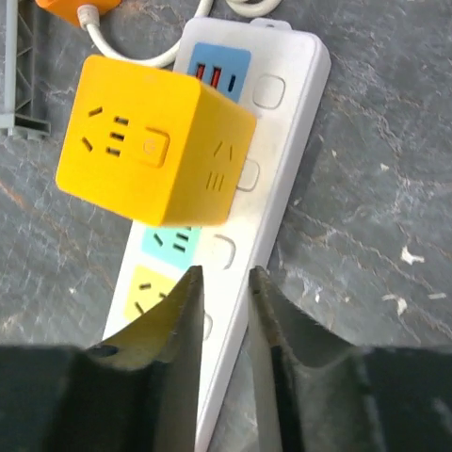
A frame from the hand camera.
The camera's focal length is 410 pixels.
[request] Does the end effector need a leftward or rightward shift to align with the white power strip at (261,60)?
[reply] right
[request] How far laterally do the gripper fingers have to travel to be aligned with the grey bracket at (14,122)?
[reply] left: 0.148 m
